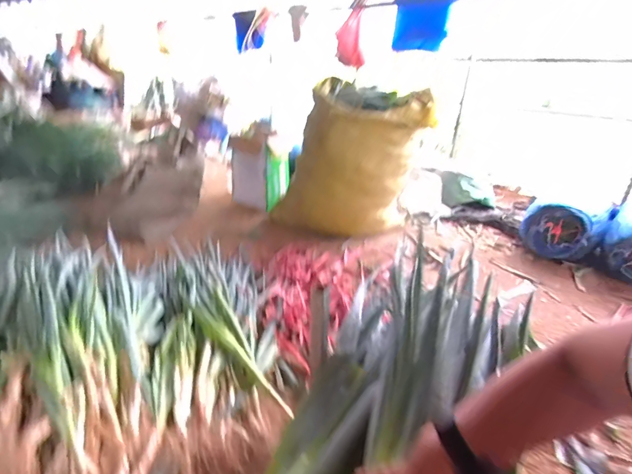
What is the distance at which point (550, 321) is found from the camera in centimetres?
123.5

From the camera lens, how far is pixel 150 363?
865 millimetres

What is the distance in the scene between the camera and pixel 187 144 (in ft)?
7.326

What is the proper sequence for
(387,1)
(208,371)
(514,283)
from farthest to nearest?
(387,1) → (514,283) → (208,371)

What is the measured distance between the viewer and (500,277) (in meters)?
1.462

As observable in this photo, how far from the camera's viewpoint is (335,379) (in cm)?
63.7

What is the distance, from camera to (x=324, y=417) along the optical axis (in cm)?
61.2

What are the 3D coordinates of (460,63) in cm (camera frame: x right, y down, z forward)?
(96.8, -116.1, 240.4)

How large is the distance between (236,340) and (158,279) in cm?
49.2

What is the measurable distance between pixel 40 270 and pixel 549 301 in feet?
5.329

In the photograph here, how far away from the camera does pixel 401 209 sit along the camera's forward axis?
200.3cm

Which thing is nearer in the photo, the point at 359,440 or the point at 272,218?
the point at 359,440

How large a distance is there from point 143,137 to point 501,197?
93.02 inches

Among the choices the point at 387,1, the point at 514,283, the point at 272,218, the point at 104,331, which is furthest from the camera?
the point at 387,1

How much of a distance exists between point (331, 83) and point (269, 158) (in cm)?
57.0

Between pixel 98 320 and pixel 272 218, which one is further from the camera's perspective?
pixel 272 218

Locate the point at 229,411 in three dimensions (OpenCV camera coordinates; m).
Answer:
(-0.205, 0.414, 0.853)

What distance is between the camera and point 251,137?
209.3cm

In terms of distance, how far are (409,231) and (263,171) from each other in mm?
931

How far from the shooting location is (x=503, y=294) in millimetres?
1333

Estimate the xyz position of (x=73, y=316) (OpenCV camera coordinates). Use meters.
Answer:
(-0.550, 0.181, 0.814)

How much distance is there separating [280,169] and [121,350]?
1.505 metres

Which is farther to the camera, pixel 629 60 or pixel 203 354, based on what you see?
pixel 629 60
